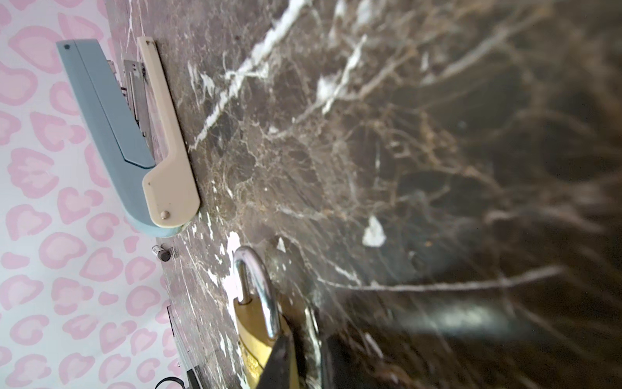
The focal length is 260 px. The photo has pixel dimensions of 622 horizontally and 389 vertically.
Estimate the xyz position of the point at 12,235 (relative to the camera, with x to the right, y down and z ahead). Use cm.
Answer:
(-56.1, 7.3, 47.6)

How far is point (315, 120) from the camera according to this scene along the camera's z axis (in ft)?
0.26

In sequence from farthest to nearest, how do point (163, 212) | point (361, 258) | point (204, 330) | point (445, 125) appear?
point (204, 330), point (163, 212), point (361, 258), point (445, 125)

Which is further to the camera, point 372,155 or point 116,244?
point 116,244

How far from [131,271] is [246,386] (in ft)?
1.80

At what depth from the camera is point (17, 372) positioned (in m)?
0.50

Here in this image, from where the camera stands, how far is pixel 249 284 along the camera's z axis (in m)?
0.15

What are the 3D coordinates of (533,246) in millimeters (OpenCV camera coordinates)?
(36, 8, 43)

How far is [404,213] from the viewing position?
61 mm

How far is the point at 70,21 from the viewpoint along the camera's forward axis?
490mm

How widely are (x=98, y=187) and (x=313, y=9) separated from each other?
65.7 cm

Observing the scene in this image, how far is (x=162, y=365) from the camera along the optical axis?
0.67 m

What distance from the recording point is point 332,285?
0.09 metres

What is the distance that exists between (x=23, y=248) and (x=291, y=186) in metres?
0.68

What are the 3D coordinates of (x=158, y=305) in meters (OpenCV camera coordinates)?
(-0.385, 0.263, 0.645)

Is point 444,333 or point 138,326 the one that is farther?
point 138,326

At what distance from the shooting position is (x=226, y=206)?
15.8 centimetres

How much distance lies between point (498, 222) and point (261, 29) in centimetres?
9.0

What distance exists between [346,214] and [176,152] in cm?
17.1

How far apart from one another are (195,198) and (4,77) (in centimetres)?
54.9

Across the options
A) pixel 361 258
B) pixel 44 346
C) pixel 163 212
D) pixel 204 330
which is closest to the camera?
pixel 361 258

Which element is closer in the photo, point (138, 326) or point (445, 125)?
point (445, 125)

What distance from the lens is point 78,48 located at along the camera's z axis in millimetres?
186
